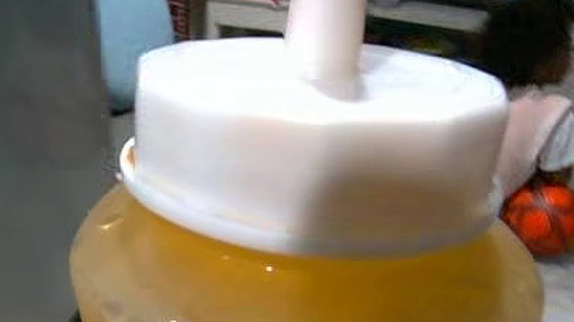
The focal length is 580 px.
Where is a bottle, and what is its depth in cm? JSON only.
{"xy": [260, 163], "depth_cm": 5.3}
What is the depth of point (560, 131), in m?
1.305
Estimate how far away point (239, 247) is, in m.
0.056
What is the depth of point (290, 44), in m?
0.063
